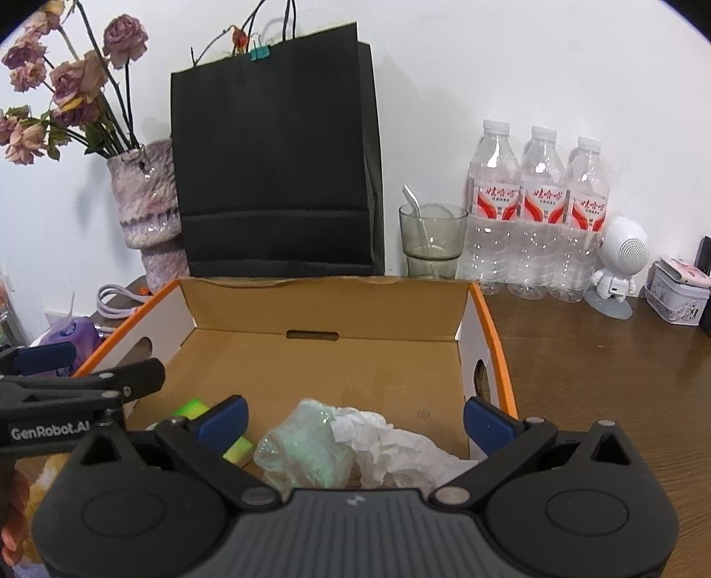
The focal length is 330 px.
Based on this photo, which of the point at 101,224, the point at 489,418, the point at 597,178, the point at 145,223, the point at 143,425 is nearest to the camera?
the point at 489,418

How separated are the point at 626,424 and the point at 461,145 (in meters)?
0.367

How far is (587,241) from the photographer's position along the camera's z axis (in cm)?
33.6

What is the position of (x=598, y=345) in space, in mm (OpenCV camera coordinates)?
(282, 30, 309)

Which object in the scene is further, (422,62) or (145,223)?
(145,223)

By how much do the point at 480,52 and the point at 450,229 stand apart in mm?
242

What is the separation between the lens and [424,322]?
321mm

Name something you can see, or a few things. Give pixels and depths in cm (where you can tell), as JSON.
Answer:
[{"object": "tin", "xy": [680, 293]}, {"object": "crumpled clear-green wrapper", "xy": [306, 449]}, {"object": "spoon", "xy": [412, 197], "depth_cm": 41.2}]

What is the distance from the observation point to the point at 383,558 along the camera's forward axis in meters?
0.040

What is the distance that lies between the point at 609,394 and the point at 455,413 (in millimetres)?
167

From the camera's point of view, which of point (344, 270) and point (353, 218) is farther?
point (344, 270)

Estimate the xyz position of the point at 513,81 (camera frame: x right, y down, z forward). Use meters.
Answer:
(0.193, -0.296, 0.295)

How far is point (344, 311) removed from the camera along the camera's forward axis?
12.94 inches

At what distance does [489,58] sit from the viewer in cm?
28.5

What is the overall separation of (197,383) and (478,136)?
43.1 cm

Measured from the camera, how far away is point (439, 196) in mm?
408

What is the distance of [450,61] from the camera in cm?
30.0

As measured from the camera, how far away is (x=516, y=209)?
340 mm
